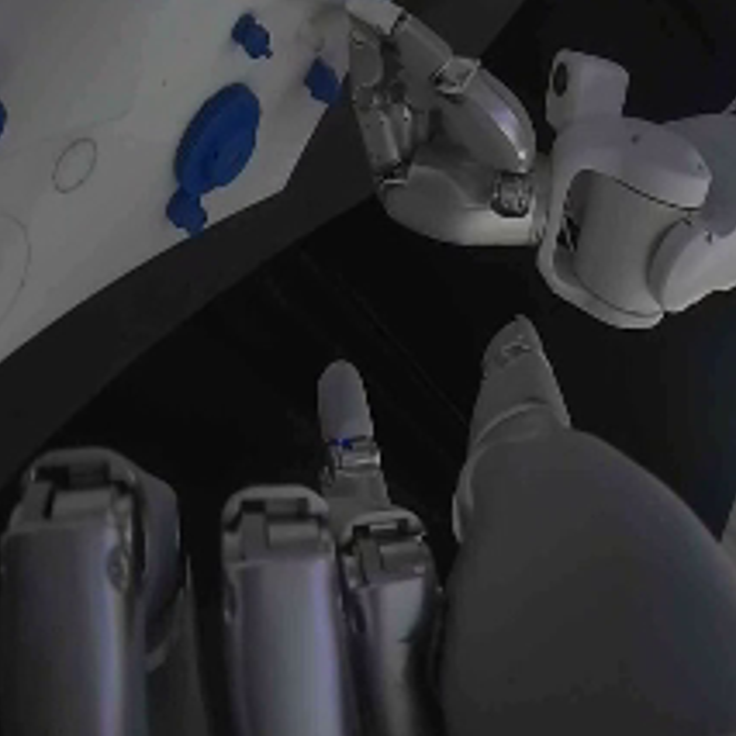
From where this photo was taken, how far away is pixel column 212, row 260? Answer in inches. Its depth is about 15.4 in.
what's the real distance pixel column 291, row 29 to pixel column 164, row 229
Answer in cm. Straight line: 12.2 cm.
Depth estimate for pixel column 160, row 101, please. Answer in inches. Its depth is about 7.8 in.
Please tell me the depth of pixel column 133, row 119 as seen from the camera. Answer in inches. Maybe 7.5 in.
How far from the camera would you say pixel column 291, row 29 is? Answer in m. It's roughly 0.246 m from the lens.
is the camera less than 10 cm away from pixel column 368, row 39 No.
